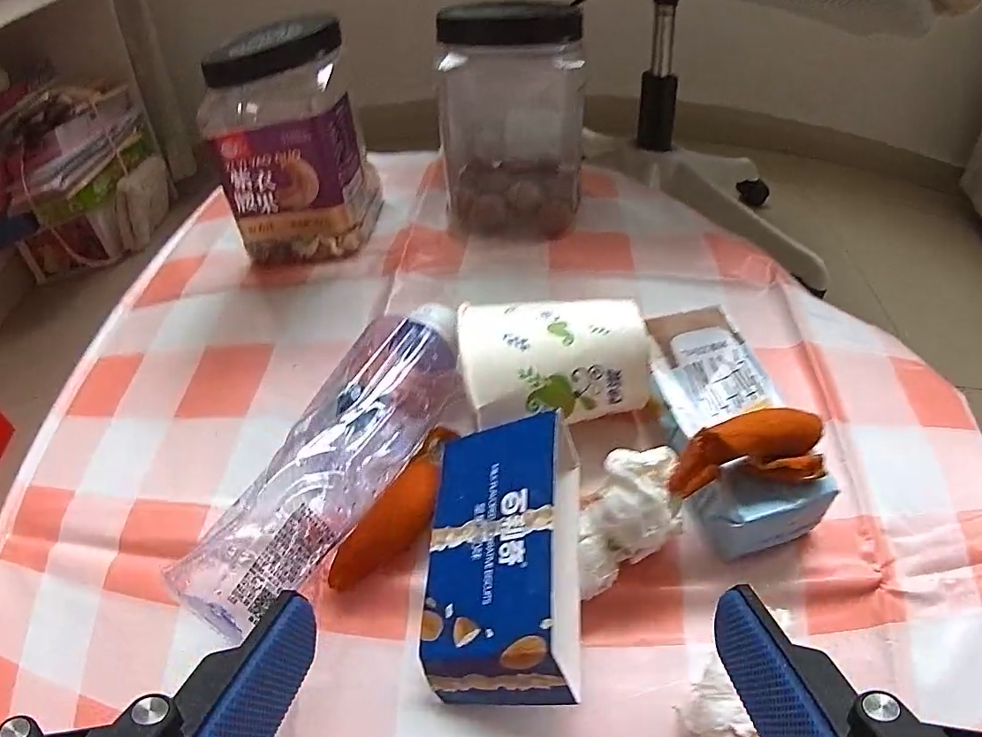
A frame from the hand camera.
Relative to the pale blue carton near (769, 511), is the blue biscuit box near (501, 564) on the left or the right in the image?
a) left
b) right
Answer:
a
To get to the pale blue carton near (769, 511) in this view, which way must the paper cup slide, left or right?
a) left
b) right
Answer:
b
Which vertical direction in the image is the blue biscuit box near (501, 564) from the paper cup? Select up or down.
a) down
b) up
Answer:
a
